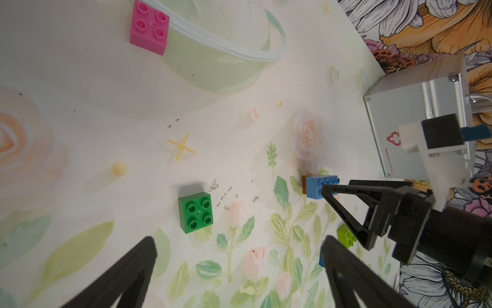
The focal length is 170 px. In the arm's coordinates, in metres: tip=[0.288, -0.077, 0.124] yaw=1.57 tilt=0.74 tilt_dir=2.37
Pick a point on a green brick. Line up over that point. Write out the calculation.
Green brick: pixel (196, 212)
Going straight down, the gripper lands at: (189, 203)
Gap right in the picture ≈ 0.008 m
Gap up in the picture ≈ -0.009 m
Picture right, in the arm's axes = (cos(yaw), sin(yaw)) = (cos(1.57), sin(1.57)) = (0.001, 1.000)
Picture up, in the arm's axes = (-sin(yaw), cos(yaw)) = (-1.000, 0.001)
Move = gap right * picture right + gap up * picture up = 0.008 * (0.001, 1.000) + (-0.009) * (-1.000, 0.001) = (0.009, 0.008) m
Goal = tip + move = (0.288, -0.077) + (0.009, 0.008) = (0.297, -0.069) m
Length of the move = sqrt(0.009^2 + 0.008^2) = 0.012 m
Already lined up (within 0.02 m)? 0.012 < 0.02, so yes
